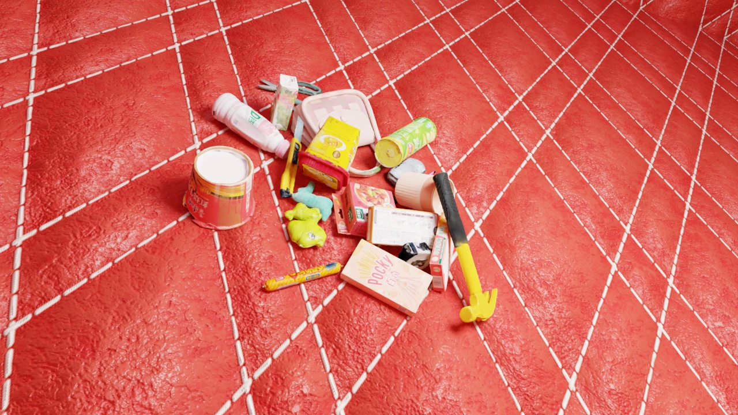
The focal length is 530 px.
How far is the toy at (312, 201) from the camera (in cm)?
110.8
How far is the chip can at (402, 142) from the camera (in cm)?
128.1
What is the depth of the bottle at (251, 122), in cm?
118.6
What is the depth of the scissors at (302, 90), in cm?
134.6
